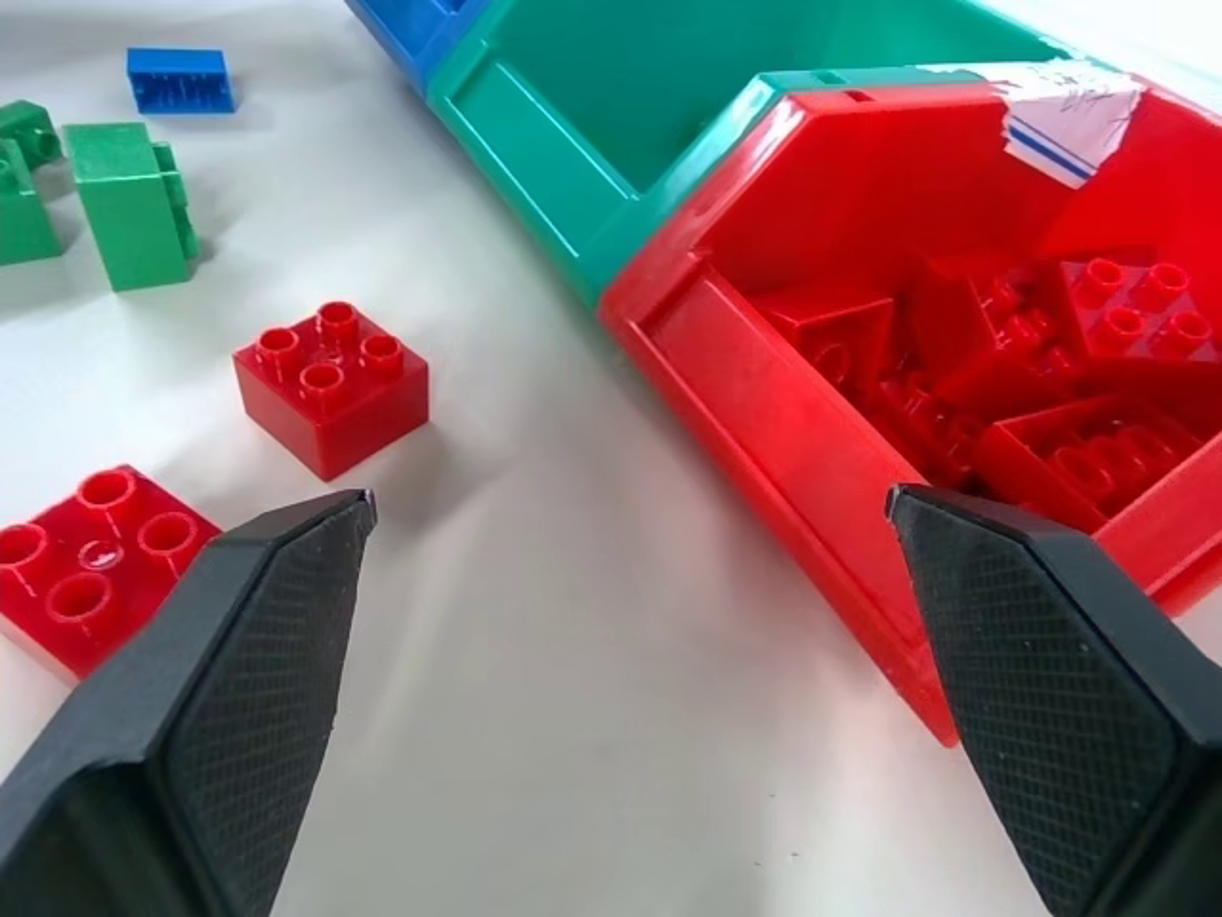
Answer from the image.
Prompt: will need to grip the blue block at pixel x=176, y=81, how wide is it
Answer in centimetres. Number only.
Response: 2.1

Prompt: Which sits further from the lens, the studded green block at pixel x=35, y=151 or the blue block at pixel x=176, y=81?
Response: blue block

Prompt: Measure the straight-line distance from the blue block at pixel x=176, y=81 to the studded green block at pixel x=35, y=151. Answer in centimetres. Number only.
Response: 5.6

